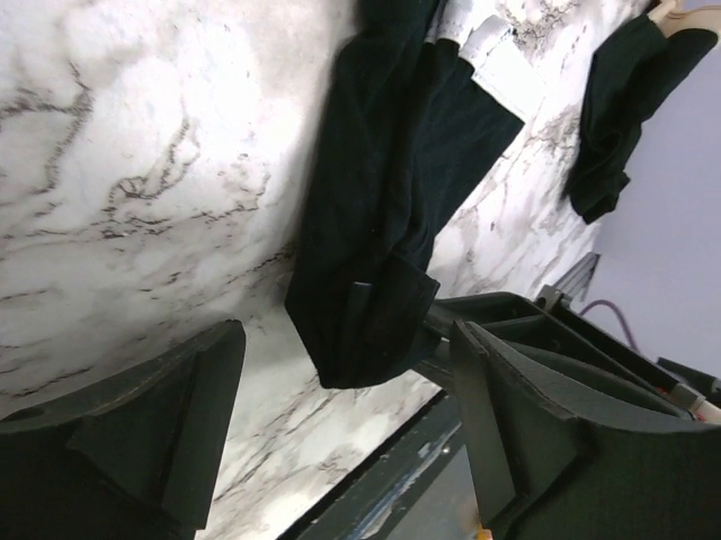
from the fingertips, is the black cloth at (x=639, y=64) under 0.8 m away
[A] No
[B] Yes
B

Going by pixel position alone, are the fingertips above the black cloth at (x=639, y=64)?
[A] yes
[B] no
B

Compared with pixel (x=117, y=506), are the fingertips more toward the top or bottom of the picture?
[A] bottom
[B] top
B

